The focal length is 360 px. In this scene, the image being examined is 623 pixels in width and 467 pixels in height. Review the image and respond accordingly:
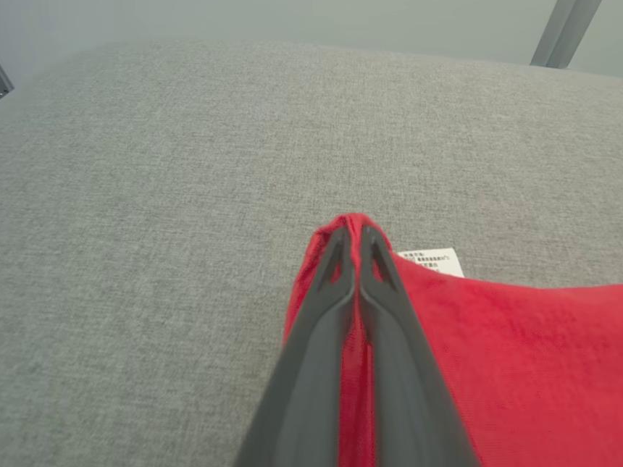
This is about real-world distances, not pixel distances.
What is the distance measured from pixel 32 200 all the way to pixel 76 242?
0.045 metres

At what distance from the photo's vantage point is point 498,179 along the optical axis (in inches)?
7.04

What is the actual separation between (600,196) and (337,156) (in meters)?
0.142

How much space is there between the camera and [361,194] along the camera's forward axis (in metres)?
0.175

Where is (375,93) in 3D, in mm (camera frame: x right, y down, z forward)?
(45, -98, 237)

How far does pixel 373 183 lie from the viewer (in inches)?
7.05

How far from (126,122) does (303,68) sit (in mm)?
129

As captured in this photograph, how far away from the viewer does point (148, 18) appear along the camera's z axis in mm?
583

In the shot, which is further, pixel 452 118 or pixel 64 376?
pixel 452 118

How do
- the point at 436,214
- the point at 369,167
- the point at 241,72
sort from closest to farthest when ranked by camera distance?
the point at 436,214, the point at 369,167, the point at 241,72

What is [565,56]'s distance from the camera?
0.545 meters

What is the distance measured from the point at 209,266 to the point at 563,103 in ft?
0.860

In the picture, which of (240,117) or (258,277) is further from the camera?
(240,117)

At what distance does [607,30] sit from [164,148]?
70.2 centimetres

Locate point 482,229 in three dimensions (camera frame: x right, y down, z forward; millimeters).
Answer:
(81, -2, 158)

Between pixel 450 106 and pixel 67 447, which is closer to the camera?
pixel 67 447

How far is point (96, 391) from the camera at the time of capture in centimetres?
12.5

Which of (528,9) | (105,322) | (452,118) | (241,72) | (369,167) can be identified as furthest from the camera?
(528,9)

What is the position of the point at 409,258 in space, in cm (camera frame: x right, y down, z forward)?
(4.2, 1.1, 14.8)

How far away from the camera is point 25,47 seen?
0.647 m

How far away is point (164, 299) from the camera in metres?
0.145

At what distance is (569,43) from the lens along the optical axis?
529mm

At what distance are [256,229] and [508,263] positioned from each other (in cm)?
11.3
